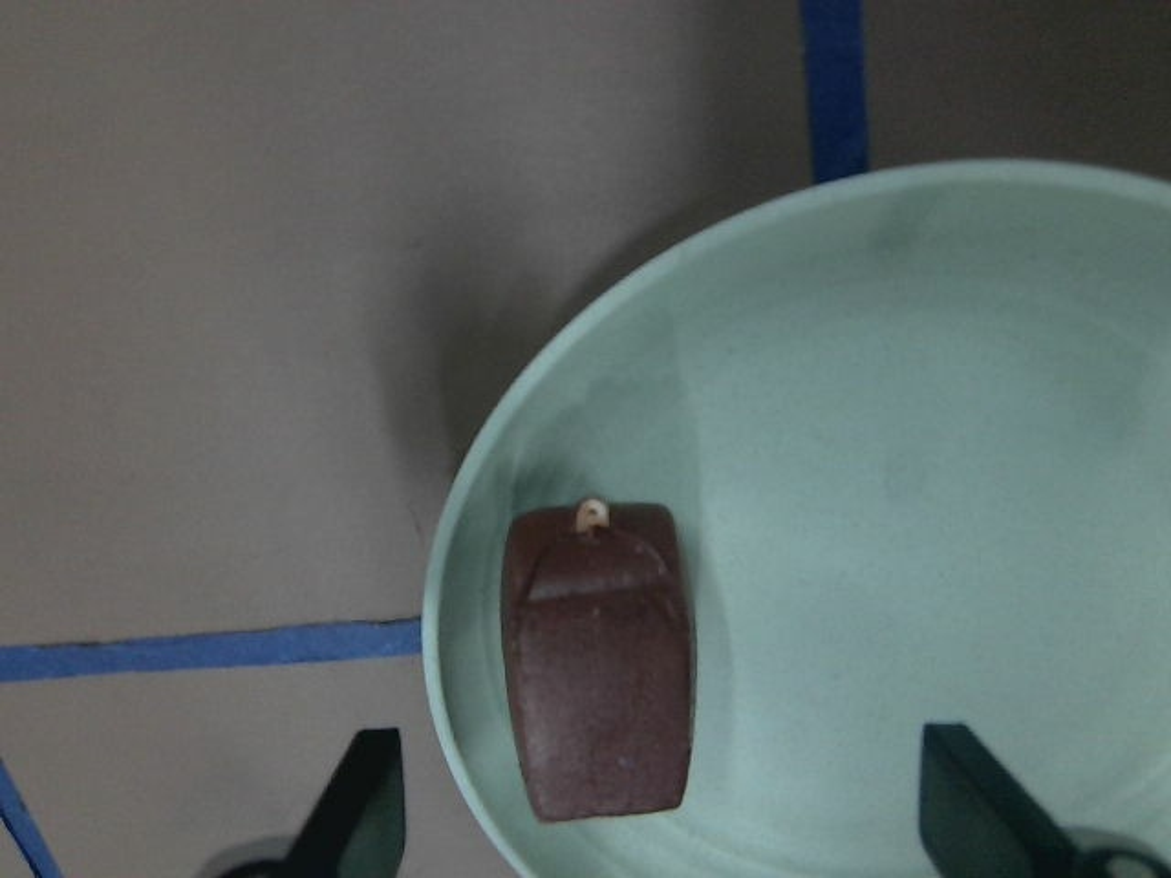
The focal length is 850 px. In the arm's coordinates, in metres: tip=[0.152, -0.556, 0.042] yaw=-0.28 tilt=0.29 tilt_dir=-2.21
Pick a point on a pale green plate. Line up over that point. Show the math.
Pale green plate: pixel (888, 388)
Spot straight below the gripper: (656, 745)
Offset right in the picture ≈ 0.044 m
Offset up in the picture ≈ 0.061 m
Picture right, in the arm's axes = (cos(yaw), sin(yaw)) = (cos(-0.28), sin(-0.28)) = (0.961, -0.276)
Picture up, in the arm's axes = (-sin(yaw), cos(yaw)) = (0.276, 0.961)
Move = offset right * picture right + offset up * picture up = 0.044 * (0.961, -0.276) + 0.061 * (0.276, 0.961) = (0.059, 0.046) m
New position = tip + move = (0.152, -0.556) + (0.059, 0.046) = (0.211, -0.510) m
Distance to move = sqrt(0.059^2 + 0.046^2) = 0.075 m
Already lined up (within 0.02 m)? 0.075 >= 0.02, so no
